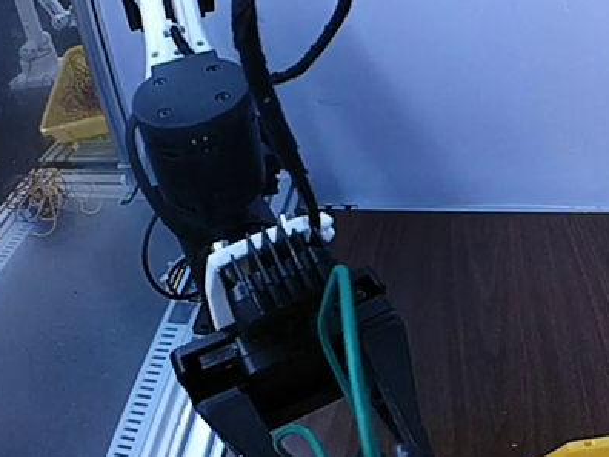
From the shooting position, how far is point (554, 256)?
0.64 m

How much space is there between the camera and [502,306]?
591 mm

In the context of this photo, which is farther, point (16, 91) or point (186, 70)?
point (16, 91)

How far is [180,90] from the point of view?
23.0 cm

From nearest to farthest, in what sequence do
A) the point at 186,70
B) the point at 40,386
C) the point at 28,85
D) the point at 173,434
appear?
1. the point at 186,70
2. the point at 173,434
3. the point at 40,386
4. the point at 28,85

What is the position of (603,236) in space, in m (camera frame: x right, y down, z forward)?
(0.417, 0.016, 0.648)

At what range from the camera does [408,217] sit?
0.74 meters

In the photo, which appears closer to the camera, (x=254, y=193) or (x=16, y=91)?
(x=254, y=193)

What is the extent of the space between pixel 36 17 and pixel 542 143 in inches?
49.93

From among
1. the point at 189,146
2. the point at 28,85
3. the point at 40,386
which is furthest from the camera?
the point at 28,85

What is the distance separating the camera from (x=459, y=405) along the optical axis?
50.4 cm

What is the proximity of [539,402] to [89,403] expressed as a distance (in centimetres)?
50.0

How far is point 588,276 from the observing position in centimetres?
60.1

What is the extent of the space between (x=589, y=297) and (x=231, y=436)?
1.772ft

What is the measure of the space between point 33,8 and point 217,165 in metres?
1.30

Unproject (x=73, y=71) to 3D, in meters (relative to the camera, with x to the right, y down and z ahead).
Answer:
(-0.525, -0.335, 1.055)

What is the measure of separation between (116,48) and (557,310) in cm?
71.3

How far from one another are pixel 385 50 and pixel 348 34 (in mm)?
53

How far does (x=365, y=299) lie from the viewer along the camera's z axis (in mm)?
232

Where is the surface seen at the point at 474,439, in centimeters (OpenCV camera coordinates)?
(16.2, 21.3, 47.2)

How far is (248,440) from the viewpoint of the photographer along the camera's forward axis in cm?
19.2

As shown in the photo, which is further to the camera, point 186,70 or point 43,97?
point 43,97

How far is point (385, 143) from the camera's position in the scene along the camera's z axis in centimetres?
74.5
